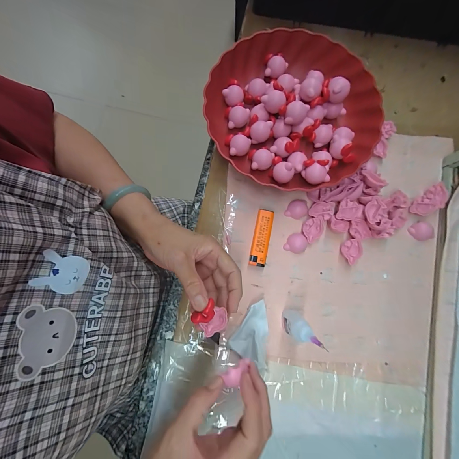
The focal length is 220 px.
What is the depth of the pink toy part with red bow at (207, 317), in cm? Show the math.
Opposite edges: (204, 309), (223, 331)
True size ≈ 3.1 cm
Size in the image = √((223 - 204)² + (331 - 309)²) = 29 px
Depth = focal length × true size / size in the image = 220 × 3.1 / 29 = 23.5 cm
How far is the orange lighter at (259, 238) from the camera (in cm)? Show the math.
Opposite edges: (266, 210), (256, 266)
True size ≈ 8.1 cm
Size in the image = √((266 - 256)² + (266 - 210)²) = 57 px
Depth = focal length × true size / size in the image = 220 × 8.1 / 57 = 31.3 cm
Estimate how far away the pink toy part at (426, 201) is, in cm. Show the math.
Opposite edges: (409, 211), (447, 191)
True size ≈ 6.4 cm
Size in the image = √((447 - 409)² + (211 - 191)²) = 43 px
Depth = focal length × true size / size in the image = 220 × 6.4 / 43 = 32.7 cm
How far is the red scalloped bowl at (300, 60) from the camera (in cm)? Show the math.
Opposite edges: (203, 110), (383, 110)
True size ≈ 27.3 cm
Size in the image = 383 - 203 = 180 px
Depth = focal length × true size / size in the image = 220 × 27.3 / 180 = 33.4 cm
